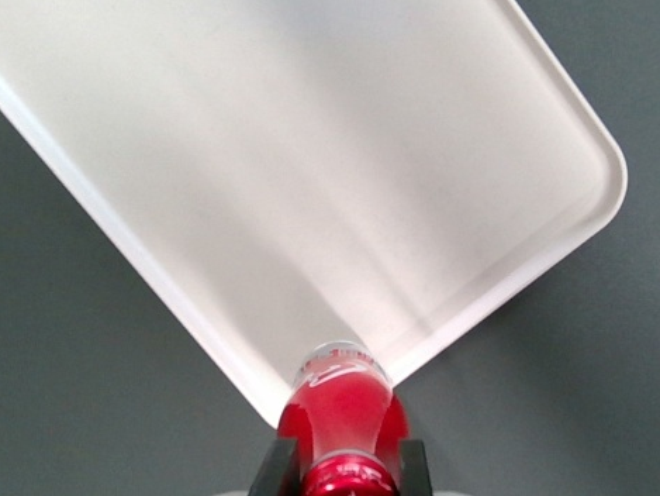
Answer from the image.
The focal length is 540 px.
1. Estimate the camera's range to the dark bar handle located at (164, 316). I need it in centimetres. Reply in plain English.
I can't tell, because I don't see any dark bar handle.
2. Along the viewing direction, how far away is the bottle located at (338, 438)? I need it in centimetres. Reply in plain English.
The distance from the camera to the bottle located at (338, 438) is 16 cm.
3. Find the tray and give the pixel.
(284, 141)
